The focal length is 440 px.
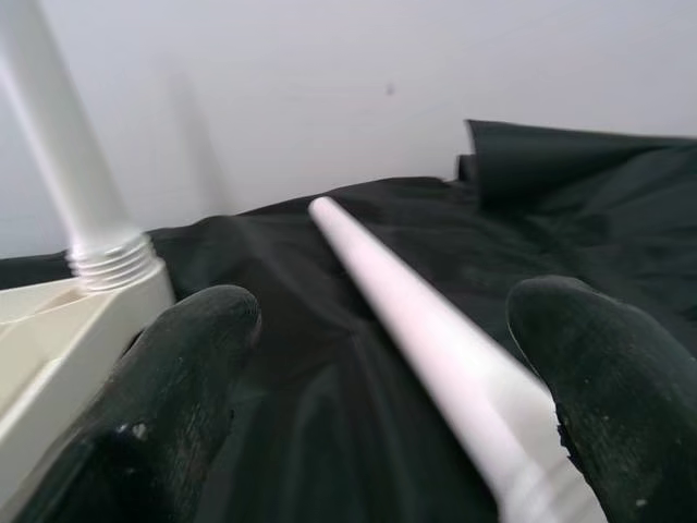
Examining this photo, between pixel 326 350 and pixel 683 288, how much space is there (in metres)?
0.214

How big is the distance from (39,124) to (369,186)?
12.52 inches

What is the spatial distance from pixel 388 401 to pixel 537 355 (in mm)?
124

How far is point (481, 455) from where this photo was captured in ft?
0.481

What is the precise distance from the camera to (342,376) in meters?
0.223

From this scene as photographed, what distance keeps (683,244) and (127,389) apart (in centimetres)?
35.1

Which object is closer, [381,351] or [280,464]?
[280,464]

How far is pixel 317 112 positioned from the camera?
530mm

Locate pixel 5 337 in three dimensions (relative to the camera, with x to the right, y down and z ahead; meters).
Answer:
(-0.218, 0.051, 0.280)

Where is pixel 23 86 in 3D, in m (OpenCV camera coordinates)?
(-0.207, -0.108, 0.280)

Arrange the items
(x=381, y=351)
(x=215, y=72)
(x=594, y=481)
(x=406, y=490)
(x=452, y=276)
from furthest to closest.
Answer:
(x=215, y=72), (x=452, y=276), (x=381, y=351), (x=406, y=490), (x=594, y=481)

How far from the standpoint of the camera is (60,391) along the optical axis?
0.741 feet

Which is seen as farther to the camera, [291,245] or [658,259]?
[291,245]

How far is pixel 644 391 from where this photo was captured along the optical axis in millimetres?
63

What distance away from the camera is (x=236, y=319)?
8.6 centimetres

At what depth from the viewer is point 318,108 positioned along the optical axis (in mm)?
529

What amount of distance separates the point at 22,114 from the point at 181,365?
0.310m

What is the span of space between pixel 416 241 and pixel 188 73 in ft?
1.080

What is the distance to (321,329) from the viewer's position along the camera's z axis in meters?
0.268

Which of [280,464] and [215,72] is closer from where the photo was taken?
[280,464]

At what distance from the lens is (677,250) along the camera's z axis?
29.4cm

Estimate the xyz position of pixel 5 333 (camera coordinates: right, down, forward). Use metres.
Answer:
(-0.220, 0.050, 0.282)

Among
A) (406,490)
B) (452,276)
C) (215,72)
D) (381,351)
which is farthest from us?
(215,72)
